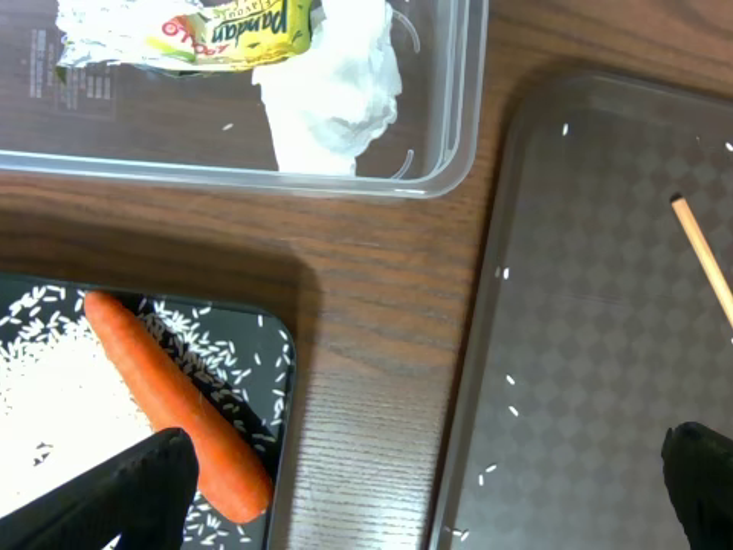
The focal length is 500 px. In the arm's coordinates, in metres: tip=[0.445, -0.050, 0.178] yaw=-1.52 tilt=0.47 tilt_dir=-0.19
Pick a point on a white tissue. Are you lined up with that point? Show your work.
White tissue: at (330, 90)
Spot straight below the gripper: (390, 335)
Offset right in the image ≈ -0.032 m
Offset up in the image ≈ 0.126 m
Image right, in the arm's axes = (cos(yaw), sin(yaw)) = (cos(-1.52), sin(-1.52)) = (0.051, -0.999)
Image up, in the arm's axes = (-sin(yaw), cos(yaw)) = (0.999, 0.051)
Move = offset right × image right + offset up × image up = -0.032 × (0.051, -0.999) + 0.126 × (0.999, 0.051) = (0.124, 0.038) m
Goal = tip + move = (0.445, -0.050) + (0.124, 0.038) = (0.569, -0.012) m
Distance to move = √(0.124² + 0.038²) = 0.130 m
Lined up (within 0.02 m)? 0.130 ≥ 0.02, so no
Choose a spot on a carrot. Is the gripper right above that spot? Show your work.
Carrot: at (235, 483)
Spot straight below the gripper: (390, 335)
Offset right in the image ≈ -0.078 m
Offset up in the image ≈ -0.071 m
Image right, in the arm's axes = (cos(yaw), sin(yaw)) = (cos(-1.52), sin(-1.52)) = (0.051, -0.999)
Image up, in the arm's axes = (-sin(yaw), cos(yaw)) = (0.999, 0.051)
Move = offset right × image right + offset up × image up = -0.078 × (0.051, -0.999) + (-0.071) × (0.999, 0.051) = (-0.075, 0.074) m
Goal = tip + move = (0.445, -0.050) + (-0.075, 0.074) = (0.370, 0.024) m
Distance to move = √((-0.075)² + 0.074²) = 0.105 m
Lined up (within 0.02 m)? 0.105 ≥ 0.02, so no
